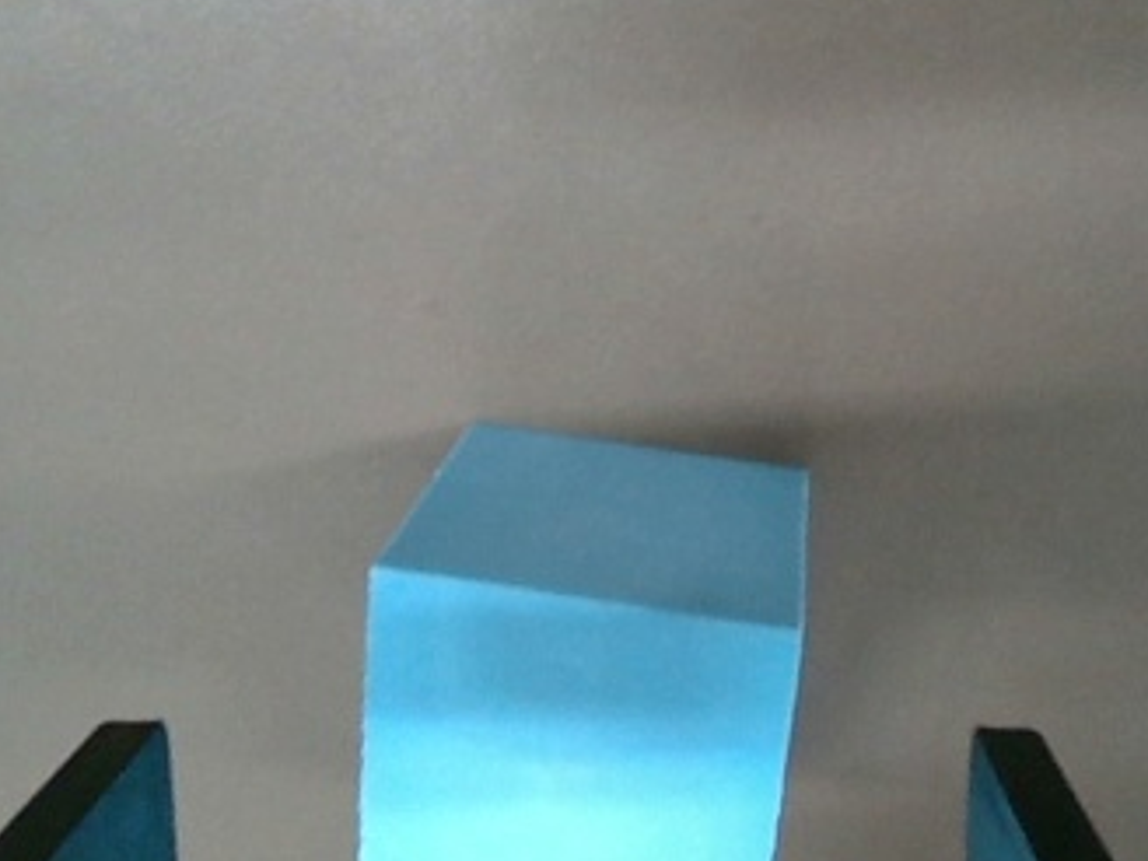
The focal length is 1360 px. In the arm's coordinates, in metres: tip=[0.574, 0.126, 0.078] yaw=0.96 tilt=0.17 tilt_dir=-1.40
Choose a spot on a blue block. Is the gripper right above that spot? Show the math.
Blue block: at (579, 750)
Where the gripper would land: (596, 732)
Gap right in the image ≈ -0.002 m
Gap up in the image ≈ -0.003 m
Image right, in the arm's axes = (cos(yaw), sin(yaw)) = (cos(0.96), sin(0.96)) = (0.574, 0.819)
Image up, in the arm's axes = (-sin(yaw), cos(yaw)) = (-0.819, 0.574)
Move = gap right · image right + gap up · image up = -0.002 · (0.574, 0.819) + (-0.003) · (-0.819, 0.574) = (0.001, -0.003) m
New position = tip + move = (0.574, 0.126) + (0.001, -0.003) = (0.575, 0.123) m
Distance to move = √(0.001² + (-0.003)²) = 0.003 m
Lined up (within 0.02 m)? 0.003 < 0.02, so yes
